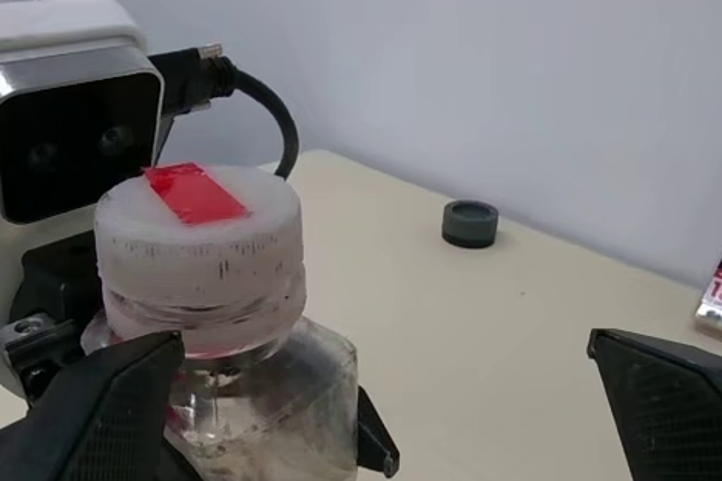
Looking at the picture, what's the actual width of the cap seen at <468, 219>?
around 6.2 centimeters
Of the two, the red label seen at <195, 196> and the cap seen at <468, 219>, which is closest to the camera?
the red label
